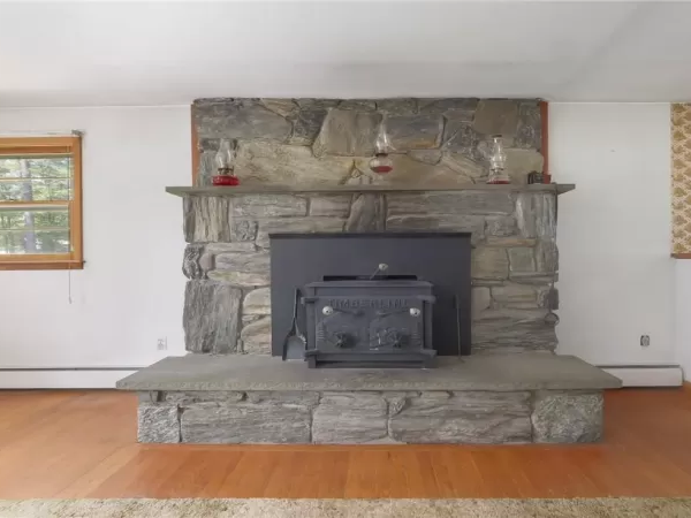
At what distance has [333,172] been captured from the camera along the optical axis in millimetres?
3135

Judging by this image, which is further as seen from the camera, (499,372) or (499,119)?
(499,119)

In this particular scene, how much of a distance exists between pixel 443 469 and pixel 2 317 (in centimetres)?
336

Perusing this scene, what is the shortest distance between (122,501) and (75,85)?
254cm

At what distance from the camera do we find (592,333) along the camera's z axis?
10.5ft

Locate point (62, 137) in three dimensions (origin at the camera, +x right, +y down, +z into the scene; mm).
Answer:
(-2050, -887, 3508)

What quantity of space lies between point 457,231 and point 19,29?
8.41ft

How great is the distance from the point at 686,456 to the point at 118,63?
12.0 ft

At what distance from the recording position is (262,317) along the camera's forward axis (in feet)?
10.1

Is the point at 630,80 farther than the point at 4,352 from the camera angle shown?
No

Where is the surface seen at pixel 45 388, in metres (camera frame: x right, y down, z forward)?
(-2.19, 0.95, 3.54)

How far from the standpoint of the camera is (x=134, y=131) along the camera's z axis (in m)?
3.48

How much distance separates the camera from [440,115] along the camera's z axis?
310 cm

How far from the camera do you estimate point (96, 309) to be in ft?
11.5

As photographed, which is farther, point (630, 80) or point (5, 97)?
point (5, 97)

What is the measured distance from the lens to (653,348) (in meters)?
3.18

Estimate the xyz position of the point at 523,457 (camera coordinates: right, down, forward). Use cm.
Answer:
(87, 97, 218)

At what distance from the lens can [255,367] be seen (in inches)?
107

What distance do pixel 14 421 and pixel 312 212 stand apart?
2198 millimetres

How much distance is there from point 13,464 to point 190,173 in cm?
201

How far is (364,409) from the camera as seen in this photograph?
7.89ft
